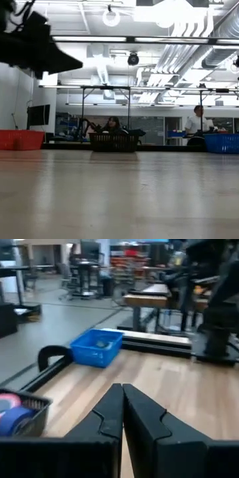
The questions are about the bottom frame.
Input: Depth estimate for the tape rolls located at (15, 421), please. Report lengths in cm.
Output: 28.5 cm
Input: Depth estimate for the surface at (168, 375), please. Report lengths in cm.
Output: 54.6 cm
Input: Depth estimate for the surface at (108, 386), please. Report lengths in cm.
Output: 48.8 cm
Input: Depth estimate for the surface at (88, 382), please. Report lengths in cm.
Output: 50.3 cm
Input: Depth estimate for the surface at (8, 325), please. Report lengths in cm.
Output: 335.7 cm
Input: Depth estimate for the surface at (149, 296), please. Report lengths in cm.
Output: 180.6 cm
